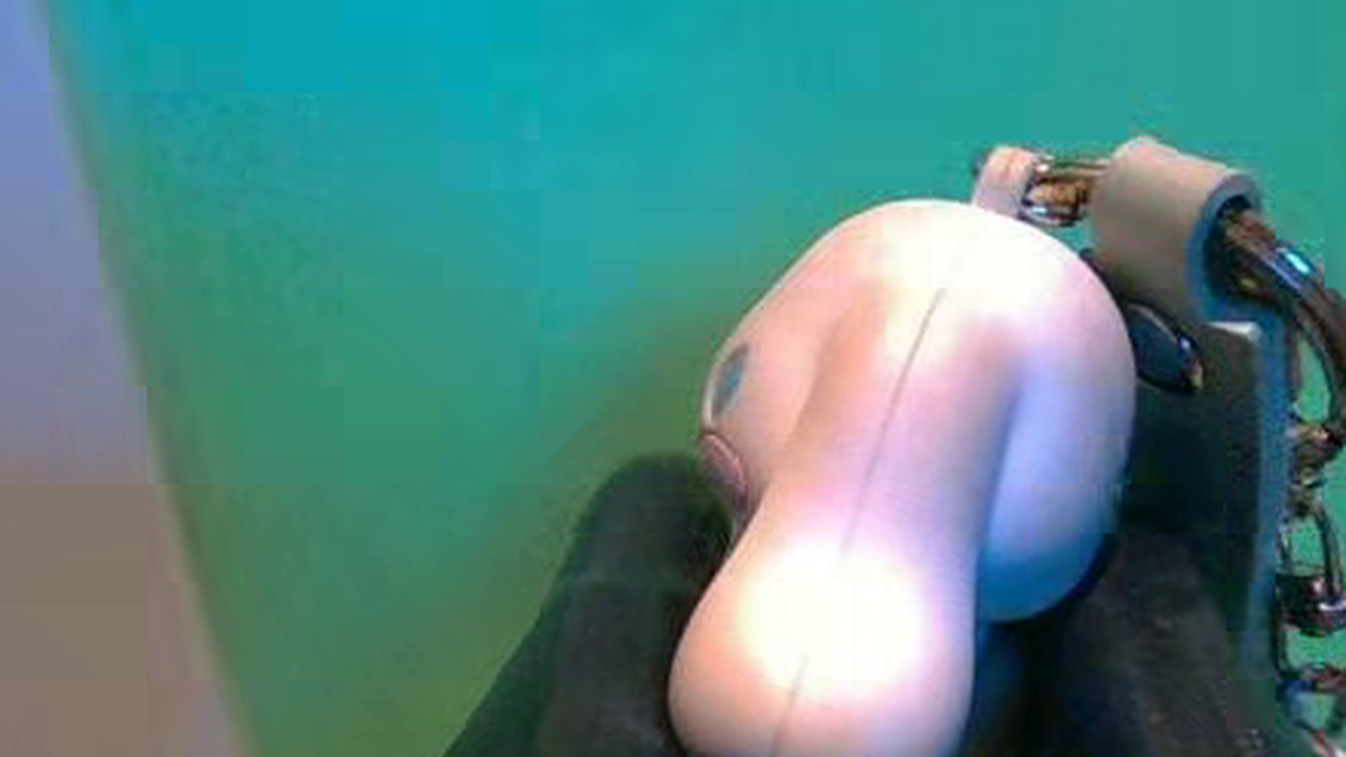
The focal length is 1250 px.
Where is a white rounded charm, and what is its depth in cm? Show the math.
Pixel: (915, 412)
Edges: (713, 468), (1092, 555)
Size in pixels = √((1092 - 713)² + (555 - 468)²) = 389 px
Real size ≈ 2.4 cm
Depth = focal length × real size / size in pixels = 1250 × 2.4 / 389 = 7.7 cm
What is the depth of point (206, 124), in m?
0.097
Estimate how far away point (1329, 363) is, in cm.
9.0
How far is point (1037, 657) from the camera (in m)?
0.079
